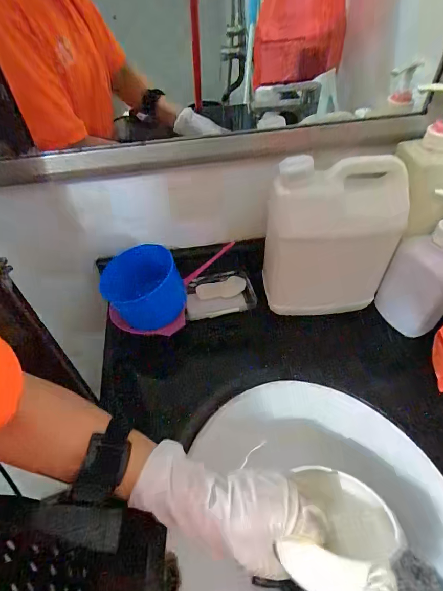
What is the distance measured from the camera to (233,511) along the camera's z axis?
0.291 m

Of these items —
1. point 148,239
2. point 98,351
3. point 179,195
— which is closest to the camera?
point 179,195

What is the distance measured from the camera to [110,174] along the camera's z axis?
1.391 feet

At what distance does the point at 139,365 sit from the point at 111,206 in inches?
8.54

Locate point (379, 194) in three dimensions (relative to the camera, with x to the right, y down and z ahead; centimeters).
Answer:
(18.7, -11.9, 40.4)

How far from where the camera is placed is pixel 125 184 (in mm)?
432

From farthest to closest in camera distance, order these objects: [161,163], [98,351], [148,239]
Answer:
[98,351] > [148,239] > [161,163]

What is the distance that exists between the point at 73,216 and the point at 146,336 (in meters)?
0.197

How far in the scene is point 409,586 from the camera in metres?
0.269

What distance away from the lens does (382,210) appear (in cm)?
40.6

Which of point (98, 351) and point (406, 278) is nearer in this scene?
point (406, 278)

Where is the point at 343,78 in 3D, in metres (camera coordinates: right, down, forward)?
(0.250, -0.446, 0.700)

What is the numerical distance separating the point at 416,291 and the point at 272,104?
564 mm

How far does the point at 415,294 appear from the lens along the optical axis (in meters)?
0.454

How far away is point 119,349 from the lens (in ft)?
1.466

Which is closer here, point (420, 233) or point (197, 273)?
point (420, 233)

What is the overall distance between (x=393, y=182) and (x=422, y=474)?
357 mm

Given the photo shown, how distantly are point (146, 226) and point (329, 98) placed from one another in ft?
1.823

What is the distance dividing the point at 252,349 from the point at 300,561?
253mm

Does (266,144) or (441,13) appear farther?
(441,13)

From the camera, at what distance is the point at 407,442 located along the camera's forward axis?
42.8 centimetres

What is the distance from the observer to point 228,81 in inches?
64.43

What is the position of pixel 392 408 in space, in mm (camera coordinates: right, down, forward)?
(230, 151, 459)
